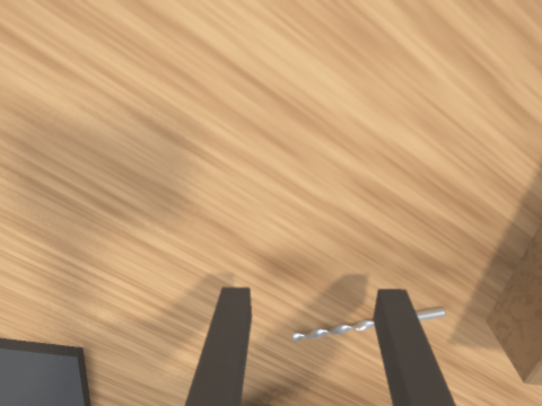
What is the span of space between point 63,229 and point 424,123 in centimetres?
12.1

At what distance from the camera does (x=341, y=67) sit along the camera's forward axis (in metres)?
0.100

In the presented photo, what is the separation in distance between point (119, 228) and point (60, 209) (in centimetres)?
1.9

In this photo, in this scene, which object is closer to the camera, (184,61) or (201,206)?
(184,61)

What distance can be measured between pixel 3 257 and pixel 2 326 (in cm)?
3.6

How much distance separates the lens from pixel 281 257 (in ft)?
0.429

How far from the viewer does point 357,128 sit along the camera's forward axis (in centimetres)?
10.8

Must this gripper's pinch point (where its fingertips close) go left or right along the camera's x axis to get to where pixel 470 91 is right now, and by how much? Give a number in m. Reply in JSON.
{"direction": "right", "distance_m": 0.042}

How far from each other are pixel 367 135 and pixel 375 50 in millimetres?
24

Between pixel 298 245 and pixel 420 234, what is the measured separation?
4.1 cm

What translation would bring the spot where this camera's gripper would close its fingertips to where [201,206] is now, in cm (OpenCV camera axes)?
(-3.6, -3.1, 0.4)

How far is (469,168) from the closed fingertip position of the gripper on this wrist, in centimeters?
6.4

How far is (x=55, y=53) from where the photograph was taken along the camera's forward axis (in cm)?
10.2

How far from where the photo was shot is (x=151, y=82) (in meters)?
0.105

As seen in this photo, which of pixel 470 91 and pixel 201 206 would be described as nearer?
pixel 470 91

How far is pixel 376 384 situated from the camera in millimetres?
161

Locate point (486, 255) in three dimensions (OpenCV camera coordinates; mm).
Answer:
(75, 18, 126)

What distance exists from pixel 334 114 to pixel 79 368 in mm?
143

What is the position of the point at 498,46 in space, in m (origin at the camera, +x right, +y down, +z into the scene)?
(0.060, -0.041, 0.095)

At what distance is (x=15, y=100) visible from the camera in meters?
0.109

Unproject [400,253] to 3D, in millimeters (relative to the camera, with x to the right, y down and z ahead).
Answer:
(45, 17, 128)

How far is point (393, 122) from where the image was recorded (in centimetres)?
10.6

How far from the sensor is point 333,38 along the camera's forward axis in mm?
97
